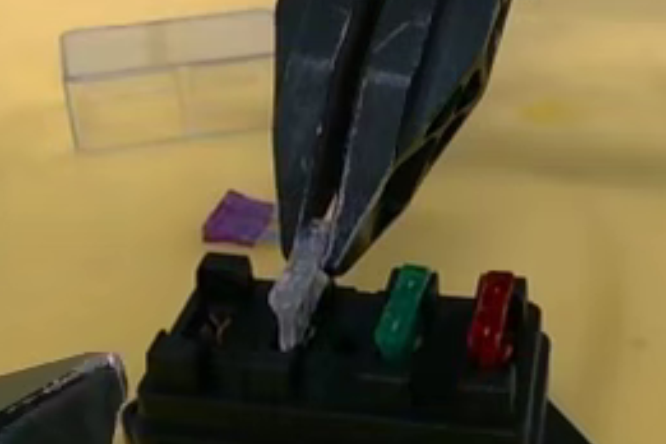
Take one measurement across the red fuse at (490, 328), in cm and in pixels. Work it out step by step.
True size ≈ 1.6 cm
Edge pixels: (487, 369), (495, 272)
Size in pixels = sqrt((495 - 487)^2 + (369 - 272)^2) = 97 px
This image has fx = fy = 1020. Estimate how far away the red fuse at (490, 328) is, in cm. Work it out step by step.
Depth = focal length * true size / size in pixels = 1020 * 1.6 / 97 = 16.8 cm
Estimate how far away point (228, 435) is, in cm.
17.1
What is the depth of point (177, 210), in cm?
27.6
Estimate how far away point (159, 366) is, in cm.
17.0
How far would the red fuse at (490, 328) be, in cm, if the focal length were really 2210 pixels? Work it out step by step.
Depth = focal length * true size / size in pixels = 2210 * 1.6 / 97 = 36.5 cm
